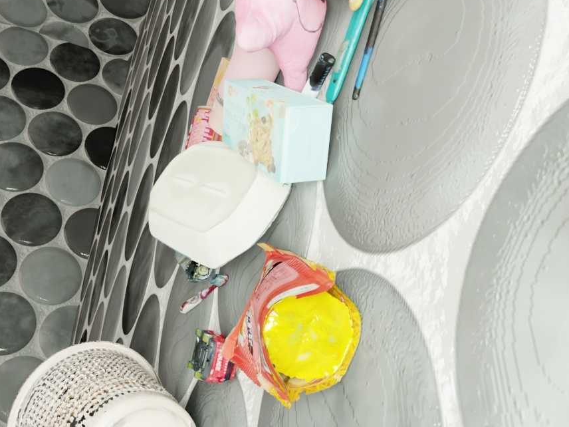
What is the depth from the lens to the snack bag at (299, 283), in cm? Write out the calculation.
Edges: (319, 264), (273, 396)
True size parallel to the image plane ≈ 12.5 cm
Size in the image = √((319 - 273)² + (396 - 264)²) = 140 px
Focal length ≈ 610 px
Distance from the camera = focal length × true size / size in the image = 610 × 12.5 / 140 = 54.5 cm
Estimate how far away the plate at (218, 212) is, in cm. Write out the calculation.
Edges: (162, 171), (263, 235)
True size parallel to the image plane ≈ 14.6 cm
Size in the image = √((263 - 162)² + (235 - 171)²) = 120 px
Distance from the camera = focal length × true size / size in the image = 610 × 14.6 / 120 = 74.2 cm
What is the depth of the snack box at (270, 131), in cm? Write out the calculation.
Edges: (222, 131), (330, 131)
True size parallel to the image plane ≈ 11.3 cm
Size in the image = 330 - 222 = 108 px
Distance from the camera = focal length × true size / size in the image = 610 × 11.3 / 108 = 63.8 cm
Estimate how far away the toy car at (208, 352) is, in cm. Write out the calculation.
Edges: (211, 330), (211, 383)
True size parallel to the image plane ≈ 6.0 cm
Size in the image = 383 - 330 = 53 px
Distance from the camera = focal length × true size / size in the image = 610 × 6.0 / 53 = 69.1 cm
